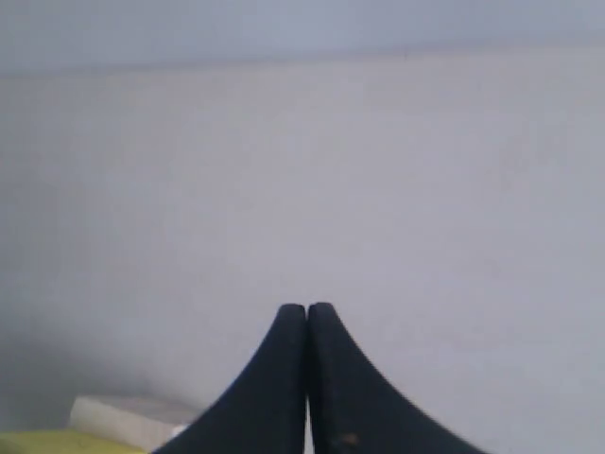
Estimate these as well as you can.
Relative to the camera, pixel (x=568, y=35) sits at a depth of 0.322 metres.
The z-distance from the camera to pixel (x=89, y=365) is 0.396 metres.
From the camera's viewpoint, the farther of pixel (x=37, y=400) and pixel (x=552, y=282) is pixel (x=37, y=400).
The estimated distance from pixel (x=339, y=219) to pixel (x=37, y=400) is 0.305 metres.
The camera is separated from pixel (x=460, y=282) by 0.309 metres.
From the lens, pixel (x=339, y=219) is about 0.353 metres away.
